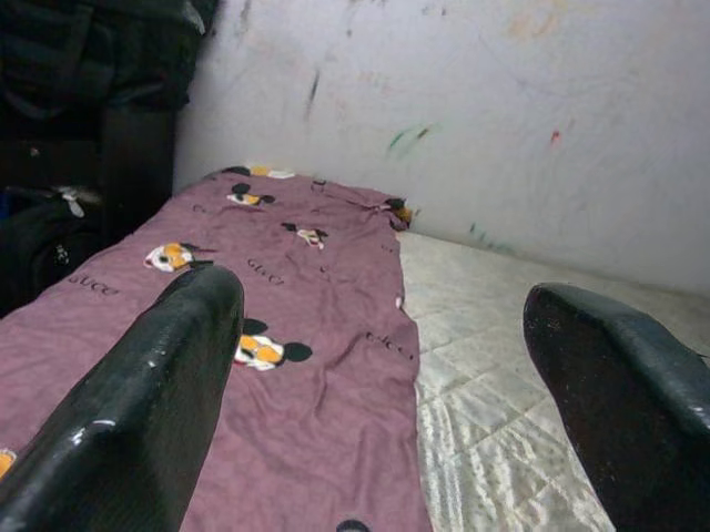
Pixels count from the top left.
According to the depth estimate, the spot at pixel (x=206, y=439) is 0.084 m from the camera.
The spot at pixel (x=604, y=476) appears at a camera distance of 0.074 m.
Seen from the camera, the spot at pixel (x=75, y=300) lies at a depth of 0.720 m.
